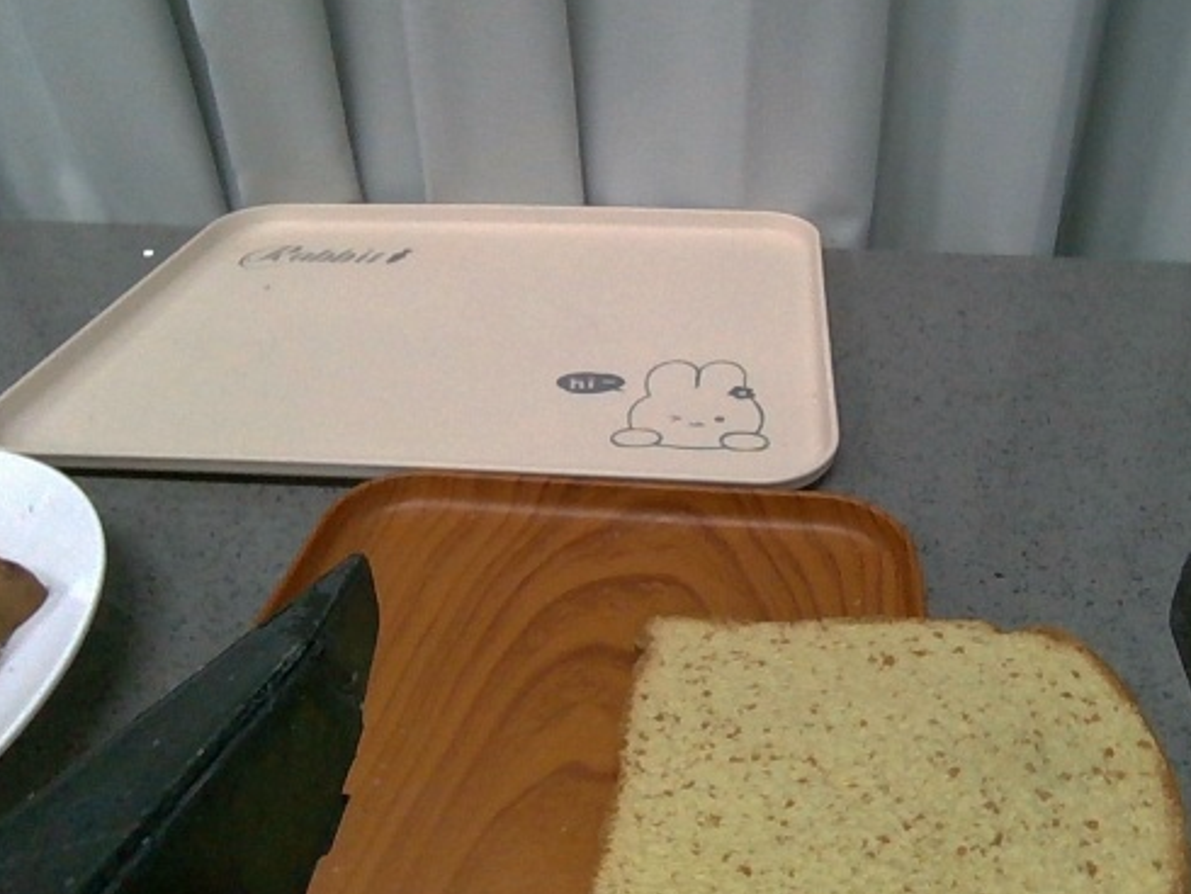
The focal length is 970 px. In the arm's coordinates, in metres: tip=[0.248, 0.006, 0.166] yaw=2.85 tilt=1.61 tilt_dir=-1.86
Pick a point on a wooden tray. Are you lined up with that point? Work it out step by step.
Wooden tray: at (509, 618)
Going straight down, the gripper lands: below the picture
Gap right in the picture ≈ -0.074 m
Gap up in the picture ≈ 0.180 m
Picture right, in the arm's axes = (cos(yaw), sin(yaw)) = (cos(2.85), sin(2.85)) = (-0.958, 0.287)
Picture up, in the arm's axes = (-sin(yaw), cos(yaw)) = (-0.287, -0.958)
Move = gap right × picture right + gap up × picture up = -0.074 × (-0.958, 0.287) + 0.180 × (-0.287, -0.958) = (0.019, -0.194) m
Goal = tip + move = (0.248, 0.006) + (0.019, -0.194) = (0.267, -0.188) m
Distance to move = √(0.019² + (-0.194)²) = 0.195 m
Lined up (within 0.02 m)? 0.195 ≥ 0.02, so no
